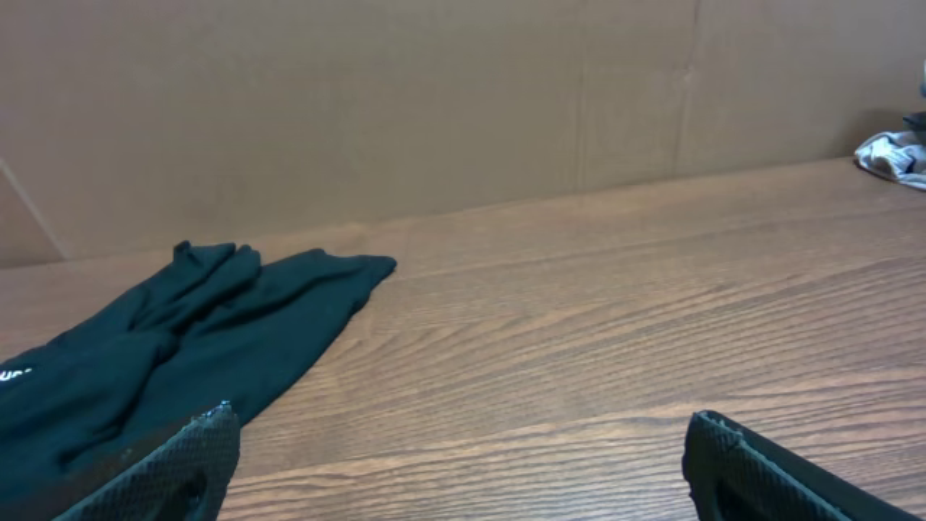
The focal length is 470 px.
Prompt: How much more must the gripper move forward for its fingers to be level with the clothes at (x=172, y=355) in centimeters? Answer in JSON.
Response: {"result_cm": 23.7}

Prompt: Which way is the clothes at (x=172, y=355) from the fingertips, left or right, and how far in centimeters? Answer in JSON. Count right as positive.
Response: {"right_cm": -23.8}

